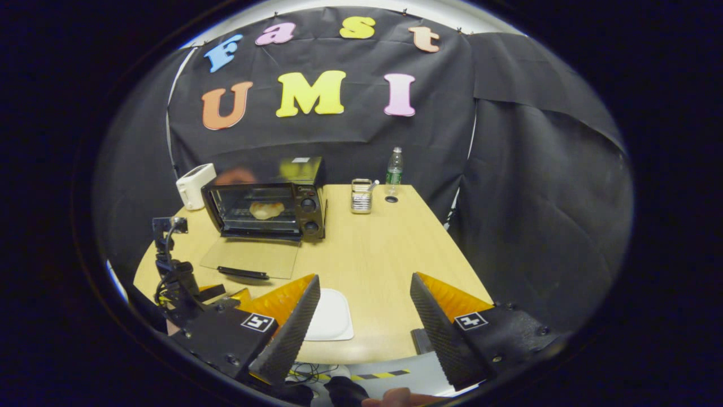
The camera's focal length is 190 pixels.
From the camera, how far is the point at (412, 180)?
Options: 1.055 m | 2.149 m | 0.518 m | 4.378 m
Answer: 1.055 m
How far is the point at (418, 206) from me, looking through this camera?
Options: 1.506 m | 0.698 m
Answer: 0.698 m
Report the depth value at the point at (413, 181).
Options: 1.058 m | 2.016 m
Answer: 1.058 m
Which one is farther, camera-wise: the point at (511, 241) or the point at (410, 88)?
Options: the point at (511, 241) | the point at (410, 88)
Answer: the point at (410, 88)
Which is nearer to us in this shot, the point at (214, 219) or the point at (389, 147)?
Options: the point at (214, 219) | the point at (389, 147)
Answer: the point at (214, 219)
